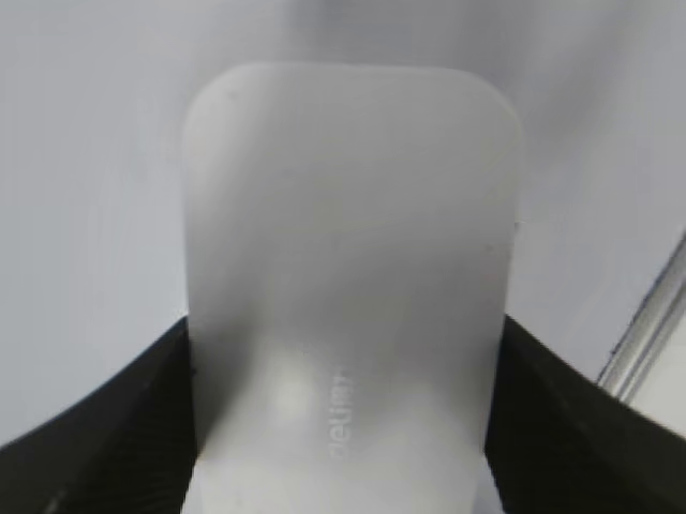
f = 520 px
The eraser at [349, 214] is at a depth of 4.1 in.
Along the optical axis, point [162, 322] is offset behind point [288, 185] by 4.8 in.
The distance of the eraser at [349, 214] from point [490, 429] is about 2.1 in.
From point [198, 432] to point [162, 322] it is 5.0 in.
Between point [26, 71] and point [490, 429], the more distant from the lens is point [26, 71].
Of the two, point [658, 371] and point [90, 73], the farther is point [658, 371].
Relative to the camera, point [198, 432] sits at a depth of 4.2 in.
